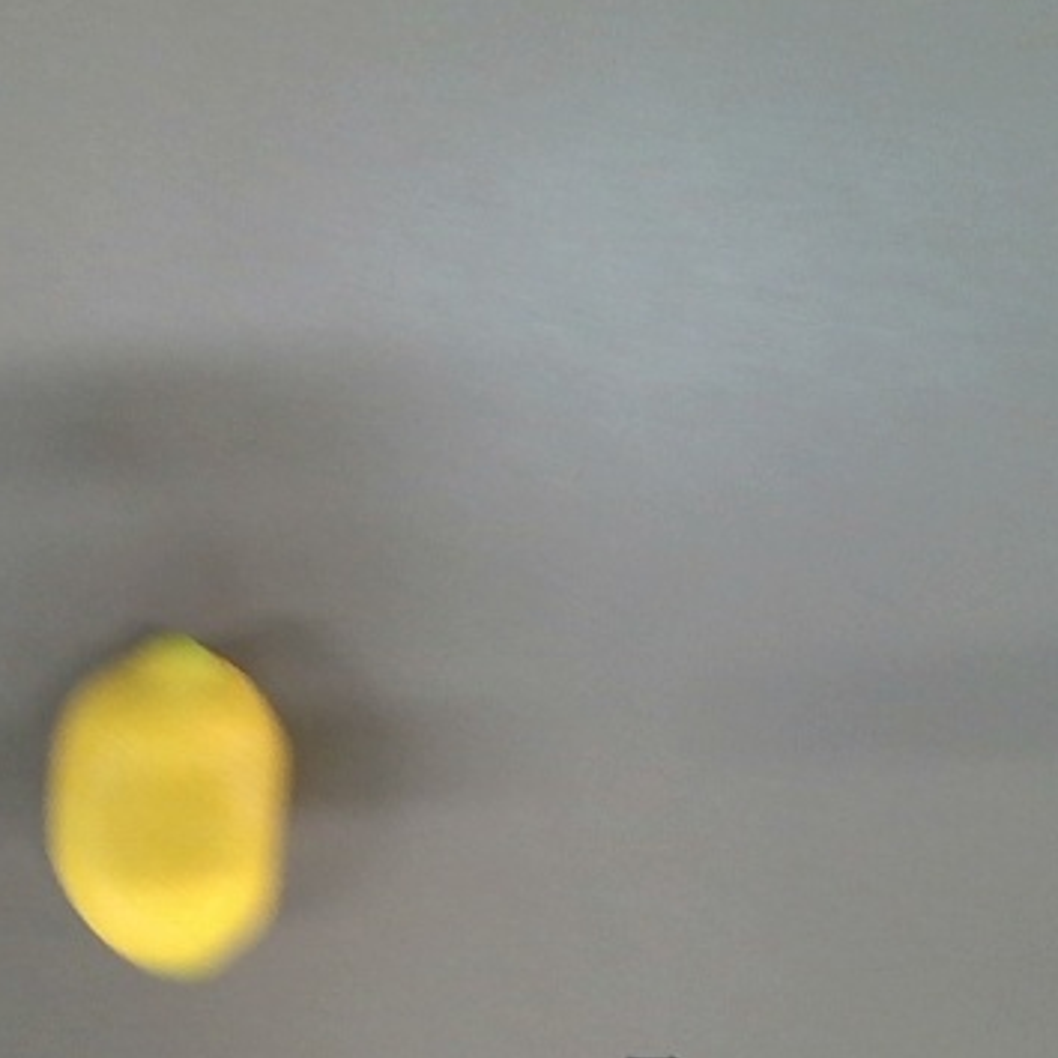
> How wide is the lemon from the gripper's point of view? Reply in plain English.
Edge to edge, the lemon spans 0.059 meters.
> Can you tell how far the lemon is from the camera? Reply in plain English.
The range from the camera to the lemon is 0.278 meters.
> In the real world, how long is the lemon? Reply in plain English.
Physically, the lemon is about 0.090 meters in length.
